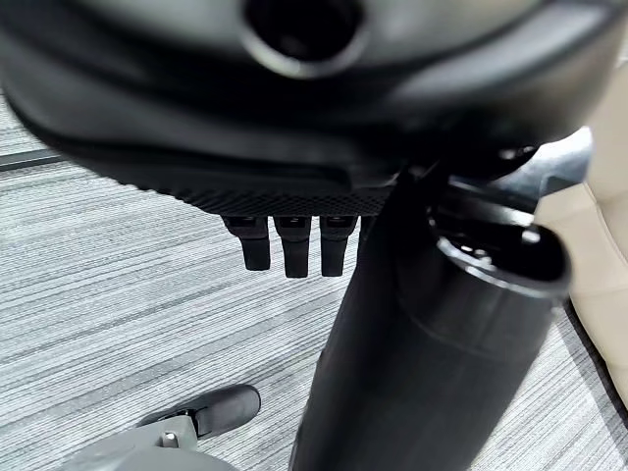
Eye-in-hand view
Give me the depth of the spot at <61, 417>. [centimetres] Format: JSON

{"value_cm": 48.3}

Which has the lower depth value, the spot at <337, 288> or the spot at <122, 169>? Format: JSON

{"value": "spot at <122, 169>"}

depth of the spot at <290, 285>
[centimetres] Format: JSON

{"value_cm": 65.0}

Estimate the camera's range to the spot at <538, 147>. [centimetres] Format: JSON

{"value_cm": 6.0}

